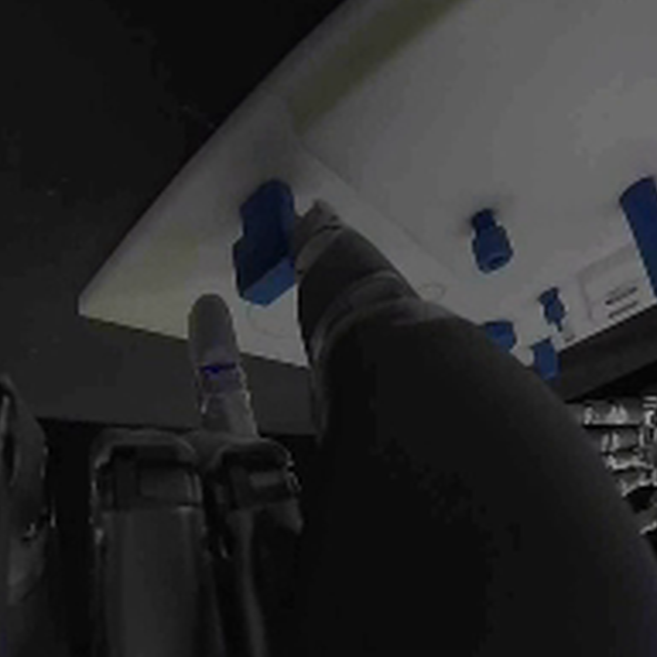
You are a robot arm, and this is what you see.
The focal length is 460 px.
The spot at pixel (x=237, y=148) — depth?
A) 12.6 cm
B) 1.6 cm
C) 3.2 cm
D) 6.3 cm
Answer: A) 12.6 cm
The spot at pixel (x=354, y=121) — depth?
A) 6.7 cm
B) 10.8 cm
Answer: B) 10.8 cm
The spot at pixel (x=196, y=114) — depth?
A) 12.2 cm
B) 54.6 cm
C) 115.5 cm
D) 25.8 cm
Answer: A) 12.2 cm
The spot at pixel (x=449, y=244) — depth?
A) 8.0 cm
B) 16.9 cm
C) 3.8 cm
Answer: B) 16.9 cm
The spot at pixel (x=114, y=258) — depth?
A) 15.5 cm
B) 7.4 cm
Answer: A) 15.5 cm
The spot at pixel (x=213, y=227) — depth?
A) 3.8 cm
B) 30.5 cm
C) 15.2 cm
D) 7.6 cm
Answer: C) 15.2 cm
